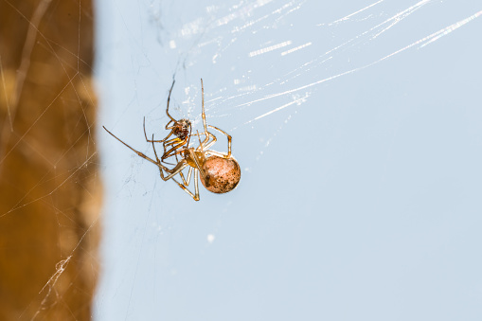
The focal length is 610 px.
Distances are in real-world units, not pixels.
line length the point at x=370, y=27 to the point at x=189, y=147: 0.021m
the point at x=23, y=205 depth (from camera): 0.051m
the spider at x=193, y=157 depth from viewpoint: 0.059m
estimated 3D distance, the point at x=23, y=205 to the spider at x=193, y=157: 0.016m
